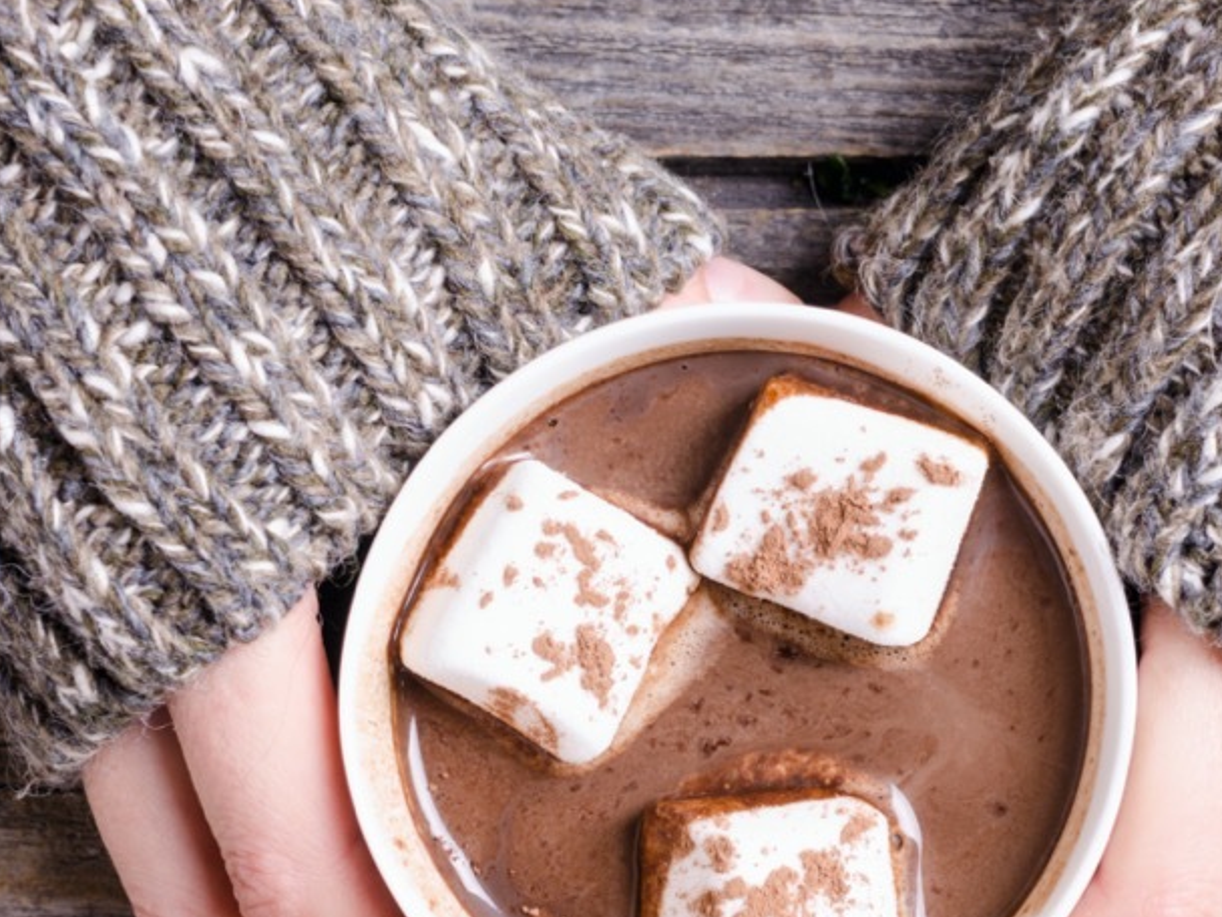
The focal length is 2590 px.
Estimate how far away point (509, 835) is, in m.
0.330
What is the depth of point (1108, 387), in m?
0.337
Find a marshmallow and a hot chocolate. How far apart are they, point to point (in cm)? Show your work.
Marshmallow: at (545, 612), depth ≈ 31.6 cm
Hot chocolate: at (766, 702), depth ≈ 33.1 cm
Offset across the image ≈ 2.9 cm
Depth offset = 33.1 - 31.6 = 1.5 cm
Straight-line distance = √(offset across the image² + depth offset²) = √(2.9² + 1.5²) = 3.3 cm
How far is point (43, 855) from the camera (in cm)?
38.9
